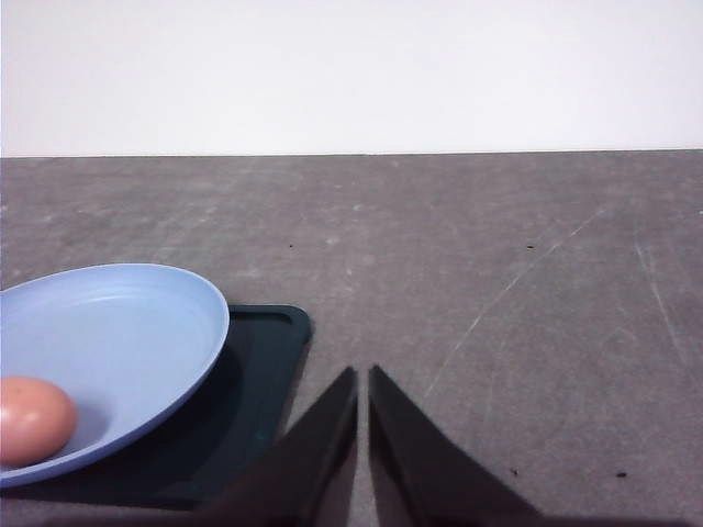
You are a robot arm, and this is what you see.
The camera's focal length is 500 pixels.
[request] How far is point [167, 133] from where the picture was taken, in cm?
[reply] Its depth is about 73.8 cm.
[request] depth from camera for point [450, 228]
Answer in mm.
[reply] 503 mm.
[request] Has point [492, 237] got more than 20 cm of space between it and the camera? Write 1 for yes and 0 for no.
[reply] 1
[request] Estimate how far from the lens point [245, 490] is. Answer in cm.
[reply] 7.1 cm or so.
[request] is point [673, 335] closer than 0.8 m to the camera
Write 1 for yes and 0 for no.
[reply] 1
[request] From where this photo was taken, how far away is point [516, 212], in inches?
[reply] That's 20.9 in.
